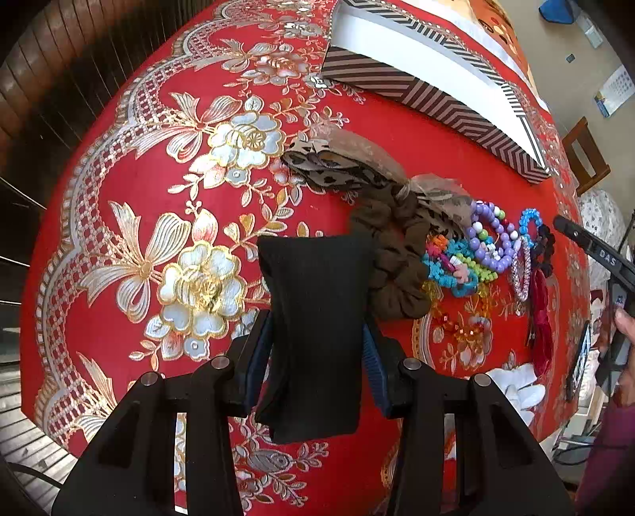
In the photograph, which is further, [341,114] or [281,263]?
[341,114]

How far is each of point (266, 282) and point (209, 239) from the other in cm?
4.5

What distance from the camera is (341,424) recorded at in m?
0.108

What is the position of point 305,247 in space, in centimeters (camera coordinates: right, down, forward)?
(-0.4, -0.6, 10.7)

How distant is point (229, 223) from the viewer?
0.439 ft

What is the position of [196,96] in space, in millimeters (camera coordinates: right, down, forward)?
(-93, -130, 146)

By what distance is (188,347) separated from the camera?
0.115 m

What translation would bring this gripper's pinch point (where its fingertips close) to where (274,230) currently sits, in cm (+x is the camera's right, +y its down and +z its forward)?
(-2.2, -5.2, 0.8)

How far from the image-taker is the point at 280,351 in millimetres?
107

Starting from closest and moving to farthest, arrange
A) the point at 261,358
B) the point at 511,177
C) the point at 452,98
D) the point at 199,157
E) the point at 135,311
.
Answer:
the point at 261,358 < the point at 135,311 < the point at 199,157 < the point at 452,98 < the point at 511,177

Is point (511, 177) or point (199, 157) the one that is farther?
point (511, 177)

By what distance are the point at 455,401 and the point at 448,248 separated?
12.1cm

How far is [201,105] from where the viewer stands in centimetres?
14.5

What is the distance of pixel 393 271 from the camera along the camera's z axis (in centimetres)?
12.4

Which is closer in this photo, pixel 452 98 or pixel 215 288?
pixel 215 288

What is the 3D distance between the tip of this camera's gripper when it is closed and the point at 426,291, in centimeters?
8.0

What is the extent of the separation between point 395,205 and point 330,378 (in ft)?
0.339

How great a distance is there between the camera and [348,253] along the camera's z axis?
109mm

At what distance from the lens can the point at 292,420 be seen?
0.104m

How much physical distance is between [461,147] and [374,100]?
0.101 m

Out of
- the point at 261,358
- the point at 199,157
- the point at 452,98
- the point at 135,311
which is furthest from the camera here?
the point at 452,98

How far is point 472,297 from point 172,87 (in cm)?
30.1

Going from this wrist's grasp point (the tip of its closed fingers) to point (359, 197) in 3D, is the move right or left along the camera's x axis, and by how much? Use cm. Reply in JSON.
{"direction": "right", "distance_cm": 2.7}

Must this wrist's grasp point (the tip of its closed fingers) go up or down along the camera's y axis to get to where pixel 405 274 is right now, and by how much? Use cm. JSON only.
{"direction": "up", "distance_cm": 2.8}

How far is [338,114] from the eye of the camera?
0.550 ft

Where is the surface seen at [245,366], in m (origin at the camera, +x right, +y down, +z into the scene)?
(-0.024, 0.037, 0.078)

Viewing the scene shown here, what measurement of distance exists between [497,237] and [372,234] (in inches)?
5.63
